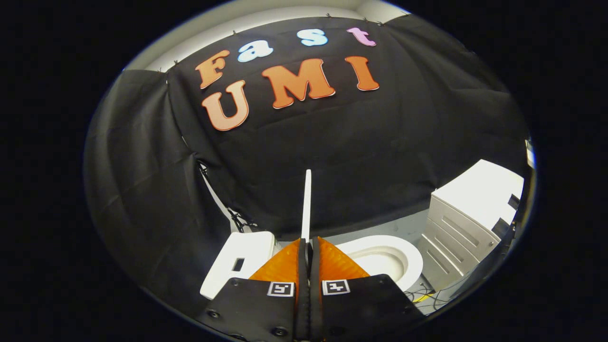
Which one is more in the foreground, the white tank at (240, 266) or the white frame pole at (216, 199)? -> The white tank
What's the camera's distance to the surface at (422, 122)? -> About 90.9 cm
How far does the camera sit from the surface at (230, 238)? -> About 51.3 cm
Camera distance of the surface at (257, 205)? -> About 120.1 cm
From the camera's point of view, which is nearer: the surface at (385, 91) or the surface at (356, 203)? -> The surface at (385, 91)
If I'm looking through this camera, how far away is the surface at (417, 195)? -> About 119.0 cm
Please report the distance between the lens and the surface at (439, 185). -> About 108.8 cm
